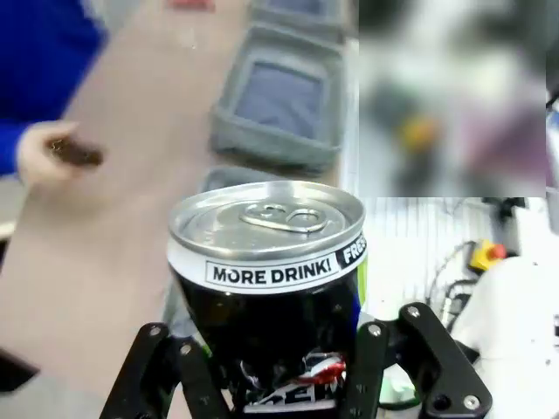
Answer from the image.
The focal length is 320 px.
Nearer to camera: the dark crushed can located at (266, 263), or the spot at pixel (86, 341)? dark crushed can located at (266, 263)
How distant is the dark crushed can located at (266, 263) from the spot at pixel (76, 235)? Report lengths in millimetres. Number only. 520
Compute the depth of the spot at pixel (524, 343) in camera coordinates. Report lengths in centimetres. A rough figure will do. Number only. 28
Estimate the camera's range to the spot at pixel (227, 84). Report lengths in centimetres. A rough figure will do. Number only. 51
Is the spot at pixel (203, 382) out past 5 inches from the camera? No
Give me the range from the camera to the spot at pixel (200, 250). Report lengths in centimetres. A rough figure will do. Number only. 10
